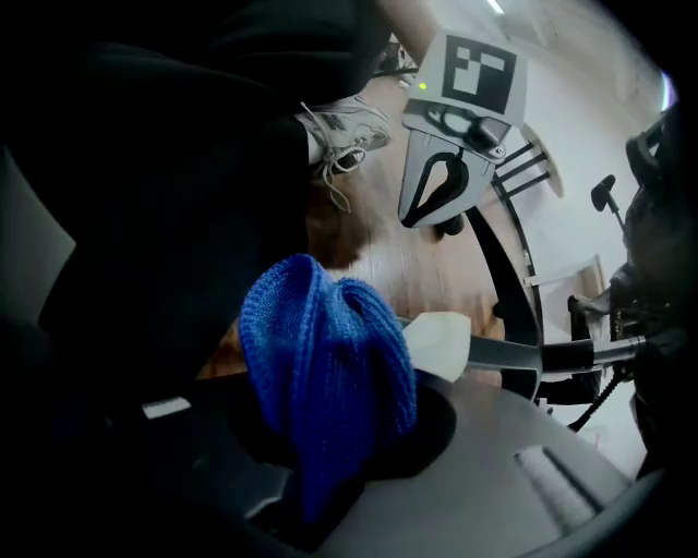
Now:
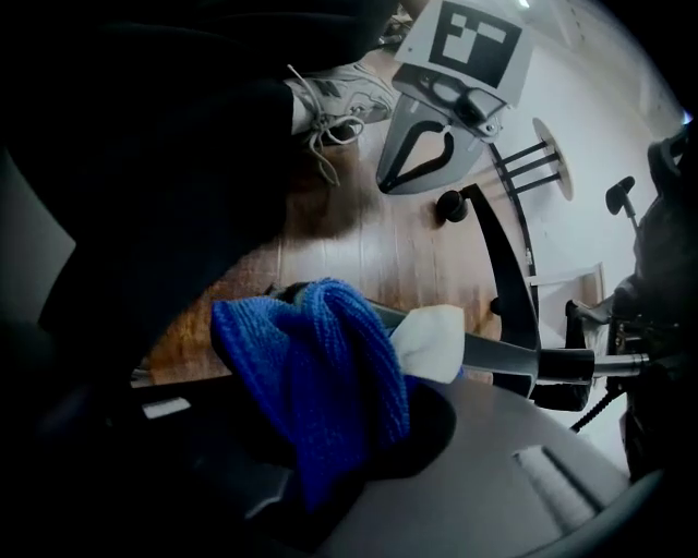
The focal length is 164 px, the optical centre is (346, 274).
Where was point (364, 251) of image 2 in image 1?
[375, 269]
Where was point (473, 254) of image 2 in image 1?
[473, 263]
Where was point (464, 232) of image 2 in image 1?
[462, 243]
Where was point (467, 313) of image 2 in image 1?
[472, 318]
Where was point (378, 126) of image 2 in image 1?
[377, 153]
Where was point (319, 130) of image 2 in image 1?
[328, 162]
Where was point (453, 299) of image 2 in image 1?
[457, 307]
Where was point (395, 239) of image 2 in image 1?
[400, 256]
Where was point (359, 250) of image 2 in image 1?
[370, 268]
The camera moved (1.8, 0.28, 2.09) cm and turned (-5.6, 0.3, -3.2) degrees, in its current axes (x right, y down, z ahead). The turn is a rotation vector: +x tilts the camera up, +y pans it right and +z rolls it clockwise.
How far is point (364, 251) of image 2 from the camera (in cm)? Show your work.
Same point in image 1: (375, 269)
Lens distortion: small
Corrected for the turn = (375, 269) rotated by (5.6, -0.3, 3.2) degrees = (375, 254)
Parallax in x = 375 − 364 = 11 px
Pixels from centre = 375 − 346 = 29 px
Depth = (focal length × move right − pixels from centre × move ahead) / parallax = (164 × 1.8 − 29 × 2.09) / 11 = (295.2 − 60.61) / 11 = 234.59 / 11 = 21.3 cm
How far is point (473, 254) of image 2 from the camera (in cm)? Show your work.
Same point in image 1: (473, 263)
Lens distortion: too large to triangulate
Depth by eye ≈ 40.8 cm
